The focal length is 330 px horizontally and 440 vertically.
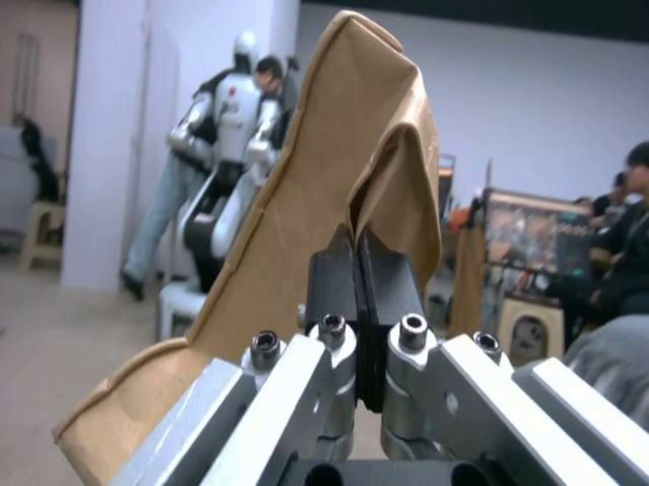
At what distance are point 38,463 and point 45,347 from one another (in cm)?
77.9

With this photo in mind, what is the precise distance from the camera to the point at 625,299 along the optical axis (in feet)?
5.929

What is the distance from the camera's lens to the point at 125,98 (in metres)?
2.301

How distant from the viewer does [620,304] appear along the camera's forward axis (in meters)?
1.814

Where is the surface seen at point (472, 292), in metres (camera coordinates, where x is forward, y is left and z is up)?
(2.279, -1.021, -0.255)

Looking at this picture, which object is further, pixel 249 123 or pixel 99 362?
pixel 249 123

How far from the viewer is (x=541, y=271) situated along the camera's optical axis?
185.5 centimetres

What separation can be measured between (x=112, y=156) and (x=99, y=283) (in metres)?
0.686

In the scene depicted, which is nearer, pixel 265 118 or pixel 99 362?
pixel 99 362

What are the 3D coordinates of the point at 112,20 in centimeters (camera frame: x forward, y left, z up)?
(227.1, 147.8, 116.6)

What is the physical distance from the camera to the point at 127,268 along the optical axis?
7.302ft

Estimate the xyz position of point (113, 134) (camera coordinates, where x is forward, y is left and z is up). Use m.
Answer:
(2.288, 1.476, 0.573)

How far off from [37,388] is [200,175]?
1249 millimetres

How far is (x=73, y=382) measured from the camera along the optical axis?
123.8 centimetres

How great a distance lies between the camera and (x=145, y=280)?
7.467 ft

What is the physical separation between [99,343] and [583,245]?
2.606 meters

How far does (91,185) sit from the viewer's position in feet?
7.476

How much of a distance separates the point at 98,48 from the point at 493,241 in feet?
9.084

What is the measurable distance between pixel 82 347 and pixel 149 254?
78.3cm

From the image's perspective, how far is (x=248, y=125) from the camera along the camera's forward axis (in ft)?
6.409

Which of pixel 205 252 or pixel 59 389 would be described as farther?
pixel 205 252
